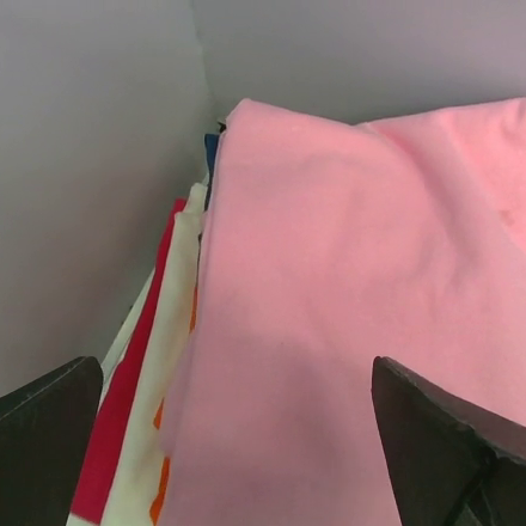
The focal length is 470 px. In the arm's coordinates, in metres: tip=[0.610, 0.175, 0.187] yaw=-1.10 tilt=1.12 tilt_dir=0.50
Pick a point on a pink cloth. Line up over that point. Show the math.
Pink cloth: at (456, 242)
Where the gripper would land: (244, 380)
Gap right in the image ≈ 0.100 m
Gap up in the image ≈ 0.067 m
Image right, in the arm's axes = (cos(yaw), sin(yaw)) = (cos(-1.10), sin(-1.10)) = (0.454, -0.891)
Image up, in the arm's axes = (-sin(yaw), cos(yaw)) = (0.891, 0.454)
Move = gap right × image right + gap up × image up = 0.100 × (0.454, -0.891) + 0.067 × (0.891, 0.454) = (0.105, -0.059) m
New position = tip + move = (0.610, 0.175) + (0.105, -0.059) = (0.715, 0.116) m
Length of the move = √(0.105² + (-0.059)²) = 0.120 m
Already lined up (within 0.02 m)? 0.120 ≥ 0.02, so no
